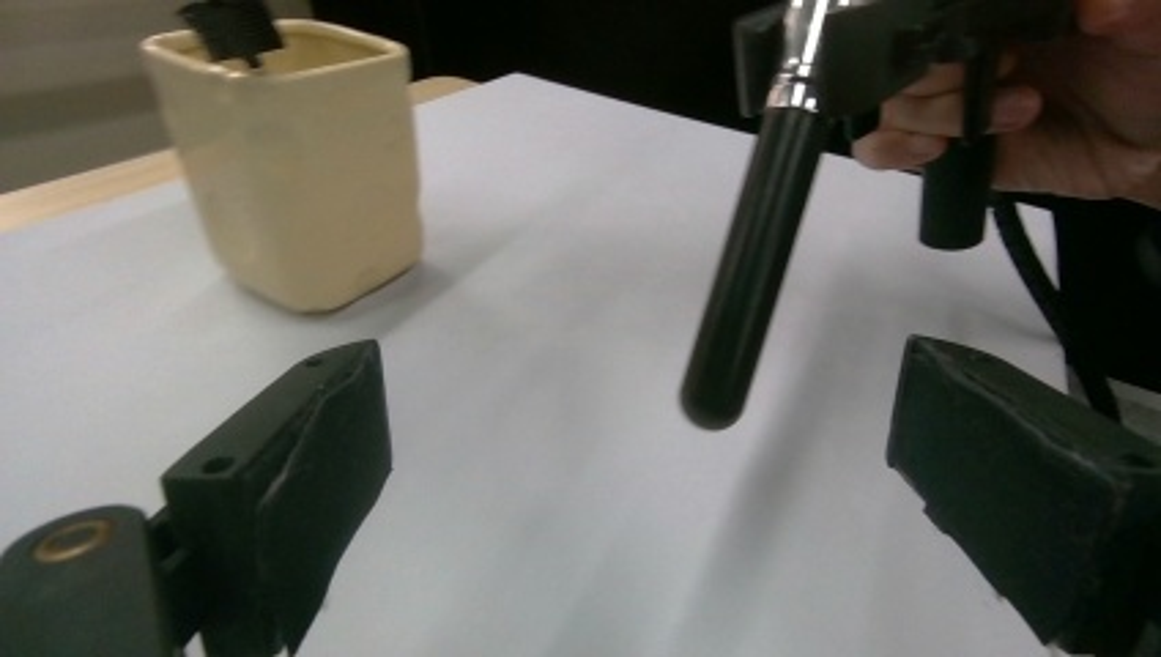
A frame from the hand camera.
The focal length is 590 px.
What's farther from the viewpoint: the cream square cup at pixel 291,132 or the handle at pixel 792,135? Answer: the cream square cup
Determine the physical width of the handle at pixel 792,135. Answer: 0.014m
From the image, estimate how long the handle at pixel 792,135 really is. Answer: 0.076m
